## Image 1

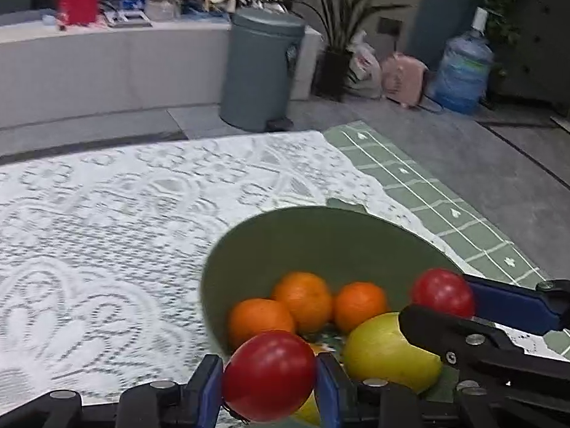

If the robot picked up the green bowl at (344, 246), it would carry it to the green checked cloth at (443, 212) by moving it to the right in the frame.
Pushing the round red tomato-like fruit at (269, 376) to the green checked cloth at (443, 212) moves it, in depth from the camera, farther
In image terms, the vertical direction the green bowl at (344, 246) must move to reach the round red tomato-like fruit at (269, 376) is down.
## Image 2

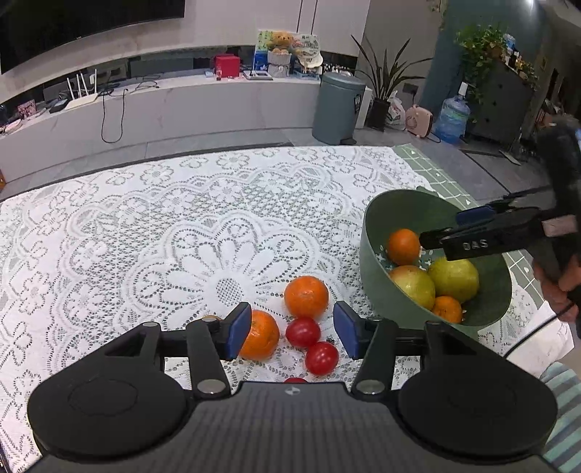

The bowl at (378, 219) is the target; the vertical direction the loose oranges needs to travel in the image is up.
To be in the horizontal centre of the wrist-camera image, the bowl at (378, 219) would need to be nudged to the left.
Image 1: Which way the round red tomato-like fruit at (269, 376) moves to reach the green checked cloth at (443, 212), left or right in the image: right.
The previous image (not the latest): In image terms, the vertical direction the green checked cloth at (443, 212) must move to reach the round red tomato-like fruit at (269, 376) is down.
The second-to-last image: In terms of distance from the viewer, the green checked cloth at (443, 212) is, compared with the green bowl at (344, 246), farther.
